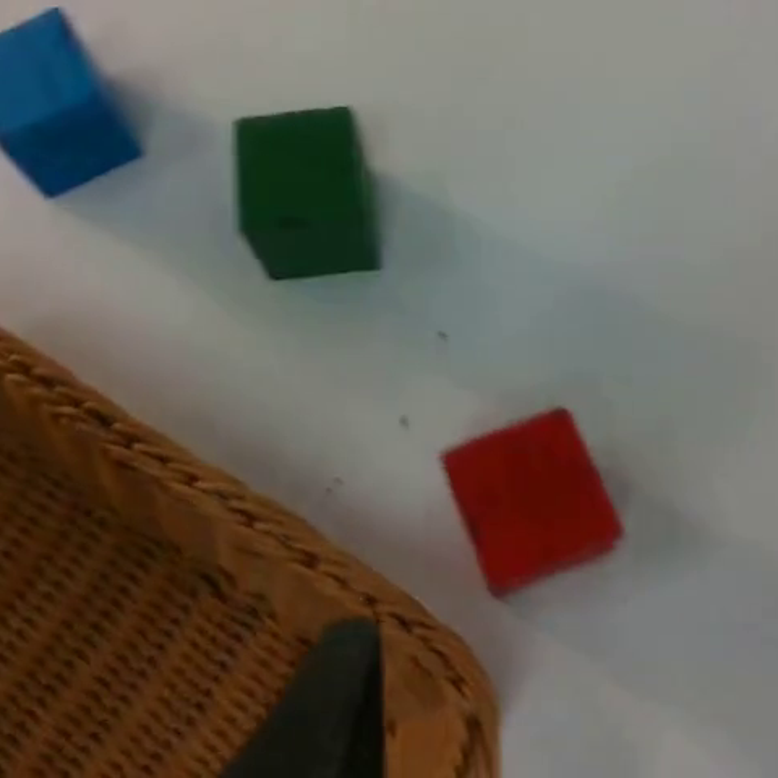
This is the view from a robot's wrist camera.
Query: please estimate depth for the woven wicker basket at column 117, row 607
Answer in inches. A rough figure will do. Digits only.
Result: 15
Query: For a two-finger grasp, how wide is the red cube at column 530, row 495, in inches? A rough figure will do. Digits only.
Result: 2
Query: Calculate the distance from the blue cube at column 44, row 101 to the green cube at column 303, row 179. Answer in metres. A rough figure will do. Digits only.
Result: 0.11
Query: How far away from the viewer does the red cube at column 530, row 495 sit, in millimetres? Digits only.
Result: 336
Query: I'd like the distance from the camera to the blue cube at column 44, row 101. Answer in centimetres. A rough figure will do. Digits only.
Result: 40
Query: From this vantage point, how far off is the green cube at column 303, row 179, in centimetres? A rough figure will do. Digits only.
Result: 38
